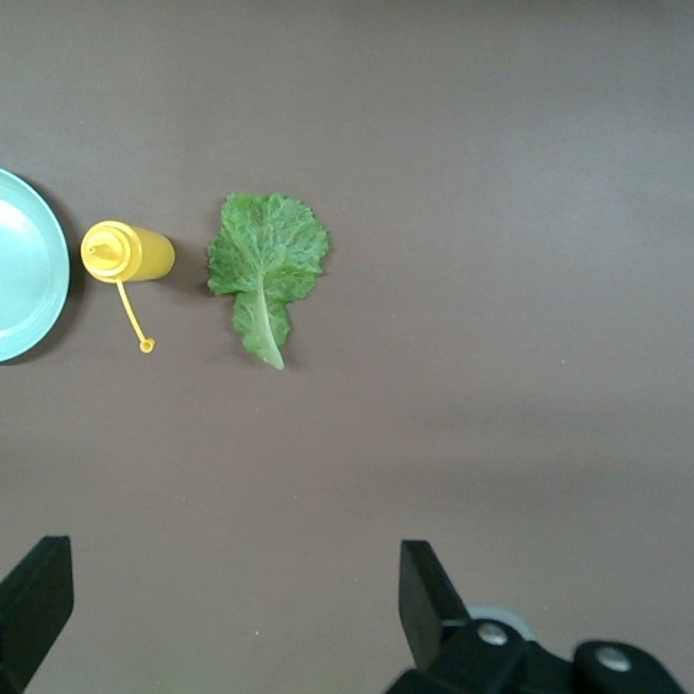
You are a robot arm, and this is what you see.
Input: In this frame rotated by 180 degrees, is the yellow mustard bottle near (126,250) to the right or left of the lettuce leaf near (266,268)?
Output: right
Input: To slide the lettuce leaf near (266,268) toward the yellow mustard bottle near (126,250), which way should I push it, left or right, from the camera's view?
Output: left
